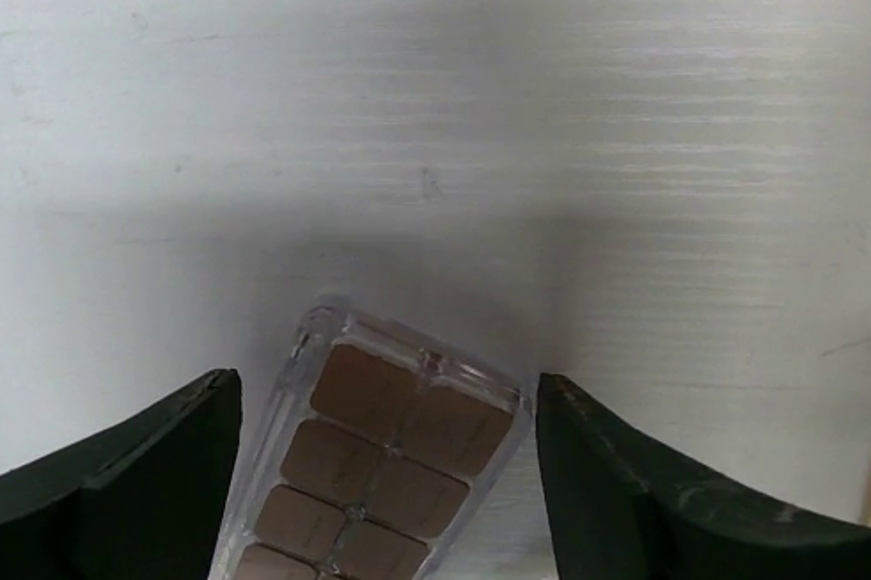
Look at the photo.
Q: How far off are the gripper fingertips from the brownish palette (centimeters)? Reply in plain English.
A: Looks like 3.6 centimeters.
